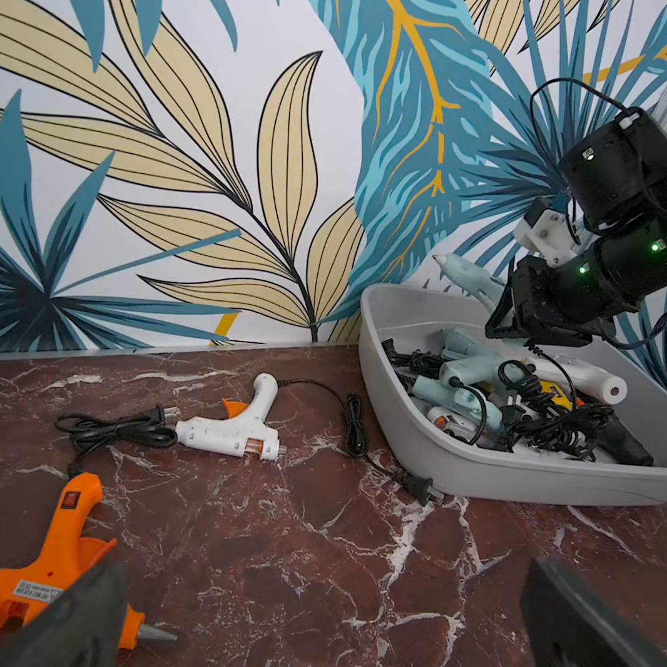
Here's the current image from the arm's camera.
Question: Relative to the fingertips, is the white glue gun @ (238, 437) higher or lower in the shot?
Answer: Higher

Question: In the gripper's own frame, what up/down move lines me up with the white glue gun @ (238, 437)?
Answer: Down by 18.6 centimetres

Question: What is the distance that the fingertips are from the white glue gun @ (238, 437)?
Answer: 34.3 centimetres

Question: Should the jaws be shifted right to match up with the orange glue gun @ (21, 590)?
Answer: No

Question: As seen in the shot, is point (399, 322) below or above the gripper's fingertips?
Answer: Above

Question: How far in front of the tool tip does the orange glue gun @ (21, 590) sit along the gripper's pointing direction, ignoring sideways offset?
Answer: 11.4 centimetres

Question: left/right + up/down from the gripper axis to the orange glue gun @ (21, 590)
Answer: Left by 19.8 centimetres, down by 17.3 centimetres

